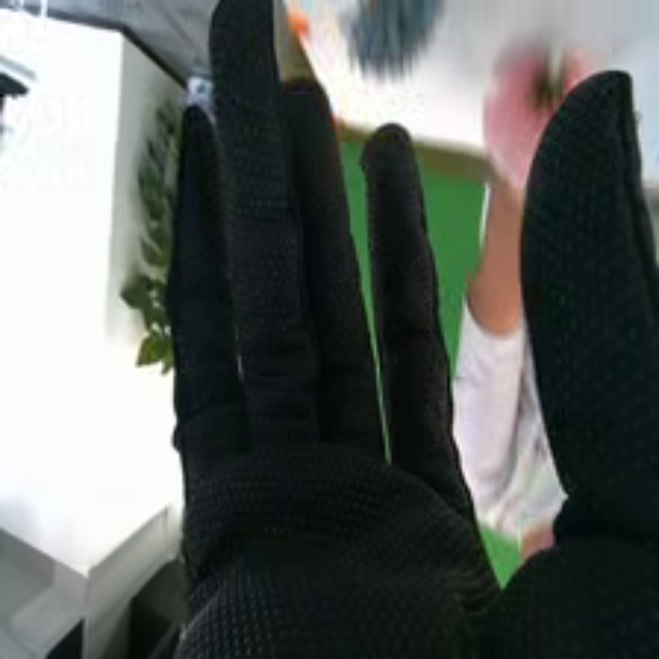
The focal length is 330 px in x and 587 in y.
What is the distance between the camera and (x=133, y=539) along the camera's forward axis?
277.8 centimetres

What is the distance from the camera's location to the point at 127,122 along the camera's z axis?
2259mm

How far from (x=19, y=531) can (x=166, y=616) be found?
1102 millimetres

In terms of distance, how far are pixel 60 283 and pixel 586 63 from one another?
2.954 m

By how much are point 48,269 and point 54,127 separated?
54.6 cm

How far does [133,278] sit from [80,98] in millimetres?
744

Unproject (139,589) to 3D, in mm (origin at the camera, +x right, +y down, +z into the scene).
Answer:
(-1670, 1281, 2856)

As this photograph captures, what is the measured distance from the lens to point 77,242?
89.33 inches

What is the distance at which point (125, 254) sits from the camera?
2.427 meters

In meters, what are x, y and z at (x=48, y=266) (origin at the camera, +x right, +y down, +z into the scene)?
(-1.955, -0.237, 2.268)

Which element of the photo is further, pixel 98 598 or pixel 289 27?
pixel 98 598

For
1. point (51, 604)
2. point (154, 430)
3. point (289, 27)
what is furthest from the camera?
point (154, 430)

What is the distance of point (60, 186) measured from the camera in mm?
2190

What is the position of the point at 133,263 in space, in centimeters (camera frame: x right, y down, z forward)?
(-150.3, -27.3, 250.2)

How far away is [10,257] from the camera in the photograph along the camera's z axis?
2.226 metres

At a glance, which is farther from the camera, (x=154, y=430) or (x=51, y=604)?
(x=154, y=430)

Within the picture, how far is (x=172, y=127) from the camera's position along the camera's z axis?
2563 mm

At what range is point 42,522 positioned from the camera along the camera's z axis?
8.104 ft

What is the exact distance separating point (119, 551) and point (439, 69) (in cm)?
323.4

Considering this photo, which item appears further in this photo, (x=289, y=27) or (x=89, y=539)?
(x=89, y=539)

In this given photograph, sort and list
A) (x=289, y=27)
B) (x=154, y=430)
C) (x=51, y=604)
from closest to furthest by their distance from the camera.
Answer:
(x=289, y=27) < (x=51, y=604) < (x=154, y=430)

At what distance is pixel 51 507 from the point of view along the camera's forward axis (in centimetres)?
249.1

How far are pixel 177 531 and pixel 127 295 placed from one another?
60.41 inches
